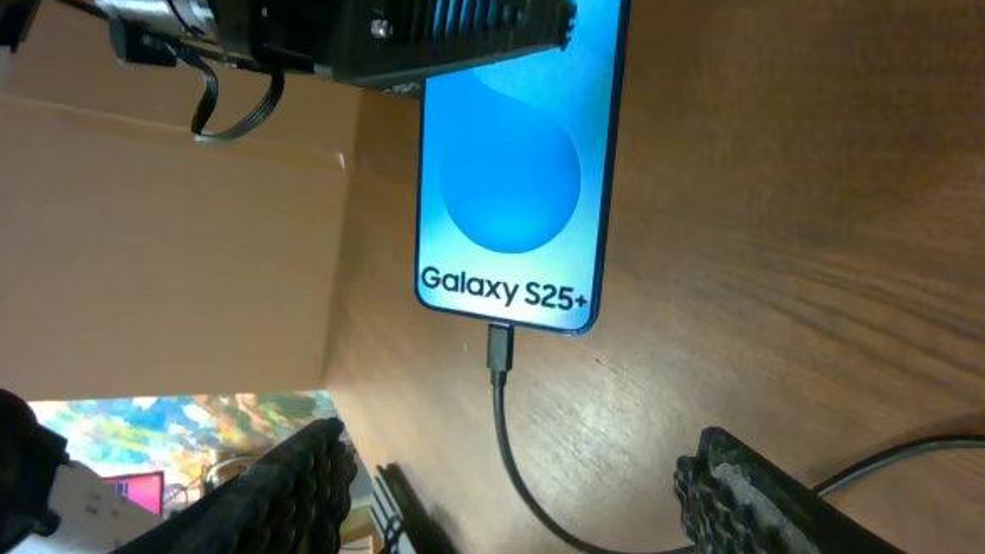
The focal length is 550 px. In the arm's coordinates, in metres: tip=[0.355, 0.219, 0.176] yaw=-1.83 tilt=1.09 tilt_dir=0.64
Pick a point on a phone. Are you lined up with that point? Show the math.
Phone: pixel (521, 114)
Where the gripper would land if lowered vertically: (945, 392)
Offset right in the picture ≈ -0.073 m
Offset up in the picture ≈ 0.097 m
Picture right, in the arm's axes = (cos(yaw), sin(yaw)) = (cos(-1.83), sin(-1.83)) = (-0.256, -0.967)
Picture up, in the arm's axes = (-sin(yaw), cos(yaw)) = (0.967, -0.256)
Move = offset right * picture right + offset up * picture up = -0.073 * (-0.256, -0.967) + 0.097 * (0.967, -0.256) = (0.112, 0.046) m
New position = tip + move = (0.355, 0.219) + (0.112, 0.046) = (0.467, 0.265) m
Distance to move = sqrt(0.112^2 + 0.046^2) = 0.121 m
Lined up (within 0.02 m)? 0.121 >= 0.02, so no
